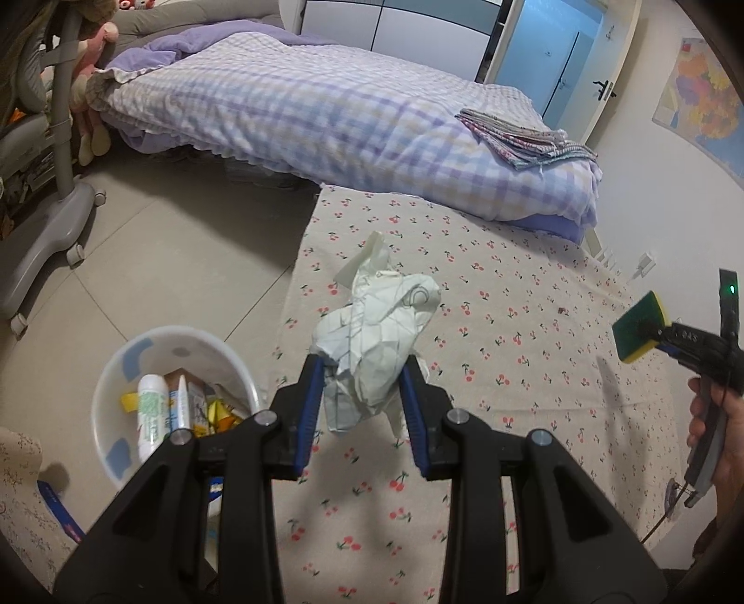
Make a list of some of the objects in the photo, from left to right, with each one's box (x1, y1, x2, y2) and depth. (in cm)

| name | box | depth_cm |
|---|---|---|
| white green bottle | [137, 374, 169, 463] | 20.8 |
| folded striped cloth | [455, 108, 597, 171] | 36.5 |

